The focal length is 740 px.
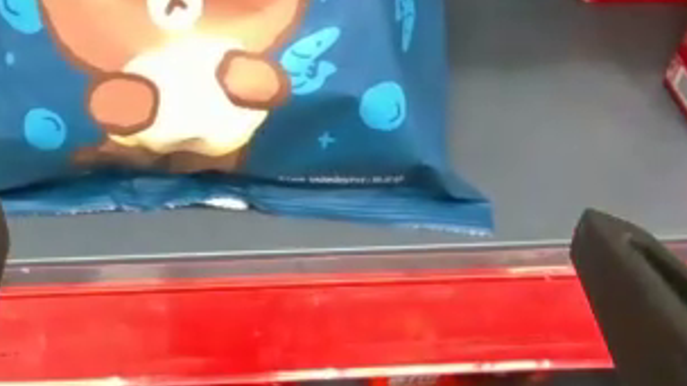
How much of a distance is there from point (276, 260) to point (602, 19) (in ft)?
0.74

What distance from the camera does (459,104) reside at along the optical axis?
335 mm

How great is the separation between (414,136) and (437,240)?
0.04 m

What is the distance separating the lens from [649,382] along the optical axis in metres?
0.10

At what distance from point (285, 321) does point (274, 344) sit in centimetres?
1.0

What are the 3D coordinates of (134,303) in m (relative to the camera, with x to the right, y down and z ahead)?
(-0.076, 0.040, 0.258)

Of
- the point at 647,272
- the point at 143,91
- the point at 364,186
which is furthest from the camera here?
the point at 364,186

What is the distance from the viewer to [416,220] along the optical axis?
0.28 meters

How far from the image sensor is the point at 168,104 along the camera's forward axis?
0.799ft

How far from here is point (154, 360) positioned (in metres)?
0.27

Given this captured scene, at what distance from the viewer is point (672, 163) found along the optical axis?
1.031 feet

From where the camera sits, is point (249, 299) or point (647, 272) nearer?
point (647, 272)

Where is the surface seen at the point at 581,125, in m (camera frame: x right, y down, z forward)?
(0.099, -0.028, 0.330)

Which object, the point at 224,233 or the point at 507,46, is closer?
the point at 224,233

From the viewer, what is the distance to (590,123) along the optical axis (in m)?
0.33

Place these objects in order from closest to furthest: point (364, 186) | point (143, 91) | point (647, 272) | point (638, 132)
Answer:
point (647, 272) → point (143, 91) → point (364, 186) → point (638, 132)

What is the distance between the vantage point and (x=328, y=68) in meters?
0.25

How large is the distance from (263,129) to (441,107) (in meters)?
0.07

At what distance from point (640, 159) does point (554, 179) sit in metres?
0.04

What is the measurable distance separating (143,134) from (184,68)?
0.088ft

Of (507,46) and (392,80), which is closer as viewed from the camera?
(392,80)

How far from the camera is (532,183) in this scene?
0.990 feet

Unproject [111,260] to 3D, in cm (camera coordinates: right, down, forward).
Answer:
(-8.3, 2.4, 25.6)
